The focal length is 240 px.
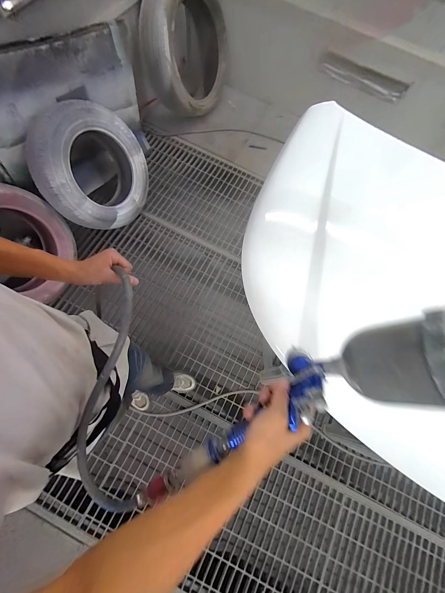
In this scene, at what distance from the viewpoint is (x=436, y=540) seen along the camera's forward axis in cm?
113.7

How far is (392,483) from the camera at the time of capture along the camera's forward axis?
1.231 meters

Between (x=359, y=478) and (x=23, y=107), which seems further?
(x=359, y=478)

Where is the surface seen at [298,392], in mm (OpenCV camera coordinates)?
(102, 129, 324)

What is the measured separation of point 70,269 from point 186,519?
0.409m

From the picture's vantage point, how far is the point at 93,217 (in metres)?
1.265

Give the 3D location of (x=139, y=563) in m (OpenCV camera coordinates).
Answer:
(-0.086, 0.275, 0.249)

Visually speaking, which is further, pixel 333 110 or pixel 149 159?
pixel 149 159

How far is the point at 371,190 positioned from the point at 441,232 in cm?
27.3

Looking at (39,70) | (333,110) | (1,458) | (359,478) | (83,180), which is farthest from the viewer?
(83,180)

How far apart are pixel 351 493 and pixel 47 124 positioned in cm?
226.9

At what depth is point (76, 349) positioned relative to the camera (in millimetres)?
397

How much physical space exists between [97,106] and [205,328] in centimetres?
130.0

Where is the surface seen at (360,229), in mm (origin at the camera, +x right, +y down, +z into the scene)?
(565, -274, 990)

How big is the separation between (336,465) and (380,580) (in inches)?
18.10

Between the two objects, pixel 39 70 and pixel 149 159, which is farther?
pixel 149 159

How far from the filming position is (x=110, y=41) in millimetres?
1180

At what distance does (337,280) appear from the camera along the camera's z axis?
1101 mm

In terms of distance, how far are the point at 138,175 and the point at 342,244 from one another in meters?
1.232

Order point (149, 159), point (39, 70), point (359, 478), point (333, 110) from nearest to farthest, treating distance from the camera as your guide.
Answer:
point (333, 110) < point (39, 70) < point (359, 478) < point (149, 159)

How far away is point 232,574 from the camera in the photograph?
3.573 ft

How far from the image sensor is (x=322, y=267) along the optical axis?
1.134 m

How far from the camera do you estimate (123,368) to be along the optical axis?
58.9 cm
